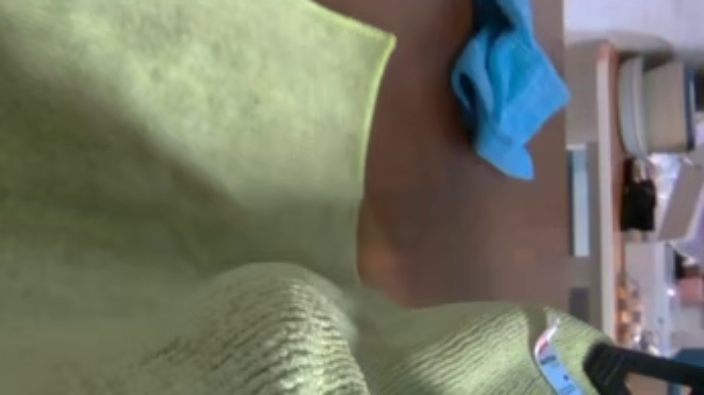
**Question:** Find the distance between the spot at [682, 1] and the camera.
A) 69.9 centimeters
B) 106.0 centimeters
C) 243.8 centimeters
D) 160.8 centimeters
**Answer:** B)

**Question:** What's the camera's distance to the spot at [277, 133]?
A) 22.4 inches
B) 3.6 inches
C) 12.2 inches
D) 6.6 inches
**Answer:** C)

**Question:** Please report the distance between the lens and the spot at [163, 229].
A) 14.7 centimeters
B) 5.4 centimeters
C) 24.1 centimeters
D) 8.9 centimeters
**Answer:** C)

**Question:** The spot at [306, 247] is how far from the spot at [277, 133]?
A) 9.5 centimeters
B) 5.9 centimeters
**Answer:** B)

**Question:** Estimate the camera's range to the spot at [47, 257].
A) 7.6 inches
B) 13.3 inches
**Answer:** A)

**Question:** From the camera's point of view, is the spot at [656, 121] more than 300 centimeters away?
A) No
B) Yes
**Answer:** A)

